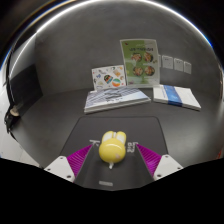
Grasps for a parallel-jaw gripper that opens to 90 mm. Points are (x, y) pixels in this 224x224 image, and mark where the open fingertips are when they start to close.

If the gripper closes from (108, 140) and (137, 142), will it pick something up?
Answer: No

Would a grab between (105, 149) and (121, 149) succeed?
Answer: No

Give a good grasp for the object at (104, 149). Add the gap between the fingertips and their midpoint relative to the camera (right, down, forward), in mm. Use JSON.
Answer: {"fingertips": [[97, 148], [129, 149]], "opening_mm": 80, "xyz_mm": [2, 91, 198]}

